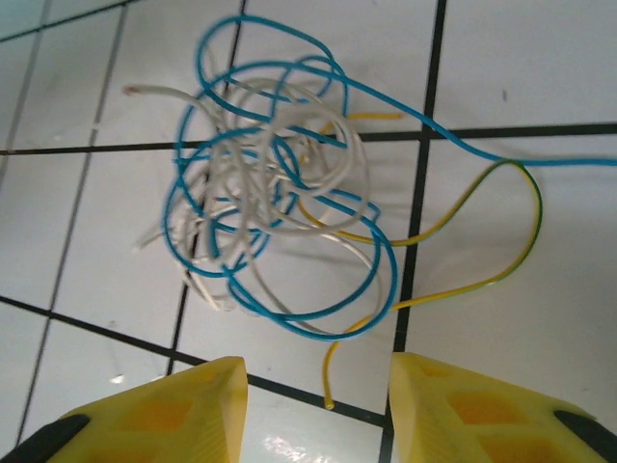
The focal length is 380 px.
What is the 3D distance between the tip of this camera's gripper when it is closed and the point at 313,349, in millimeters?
48

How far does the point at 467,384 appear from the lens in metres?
0.073

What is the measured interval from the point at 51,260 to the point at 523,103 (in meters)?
0.254

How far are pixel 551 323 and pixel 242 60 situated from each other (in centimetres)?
17.0

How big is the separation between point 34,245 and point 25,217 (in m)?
0.025

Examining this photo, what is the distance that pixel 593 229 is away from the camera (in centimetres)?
11.0

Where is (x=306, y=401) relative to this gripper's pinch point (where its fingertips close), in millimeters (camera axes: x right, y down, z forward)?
(-3, 26, 45)

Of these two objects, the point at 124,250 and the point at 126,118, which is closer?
the point at 124,250

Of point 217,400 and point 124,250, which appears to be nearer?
point 217,400

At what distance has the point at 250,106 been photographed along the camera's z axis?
17.9 centimetres

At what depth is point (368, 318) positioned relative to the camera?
0.133 metres

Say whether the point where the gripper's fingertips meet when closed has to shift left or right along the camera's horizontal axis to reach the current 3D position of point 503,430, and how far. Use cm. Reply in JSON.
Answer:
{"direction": "right", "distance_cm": 2.8}

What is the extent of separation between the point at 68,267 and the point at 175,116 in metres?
0.107

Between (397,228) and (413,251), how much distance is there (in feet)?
0.033

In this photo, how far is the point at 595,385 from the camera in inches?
4.05

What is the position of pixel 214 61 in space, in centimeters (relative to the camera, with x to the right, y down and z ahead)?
(-4.8, -9.0, 19.5)

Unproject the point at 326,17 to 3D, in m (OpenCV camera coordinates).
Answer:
(0.008, -0.097, 0.168)

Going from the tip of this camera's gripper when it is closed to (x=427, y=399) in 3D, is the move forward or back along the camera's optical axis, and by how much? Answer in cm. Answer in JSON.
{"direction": "back", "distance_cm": 2.5}

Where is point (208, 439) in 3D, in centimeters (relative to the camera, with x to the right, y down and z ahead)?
(-1.7, 3.4, 6.4)

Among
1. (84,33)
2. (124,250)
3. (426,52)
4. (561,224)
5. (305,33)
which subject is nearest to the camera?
(561,224)

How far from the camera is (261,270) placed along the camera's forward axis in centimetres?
15.7

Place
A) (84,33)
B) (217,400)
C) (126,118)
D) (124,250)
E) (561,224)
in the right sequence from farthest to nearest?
(84,33) > (126,118) > (124,250) > (561,224) > (217,400)

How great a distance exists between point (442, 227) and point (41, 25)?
33.7cm

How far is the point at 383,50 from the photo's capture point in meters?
0.152

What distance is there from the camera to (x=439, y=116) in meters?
0.137

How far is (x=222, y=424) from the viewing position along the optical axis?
0.237ft

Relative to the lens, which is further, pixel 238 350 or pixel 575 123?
pixel 238 350
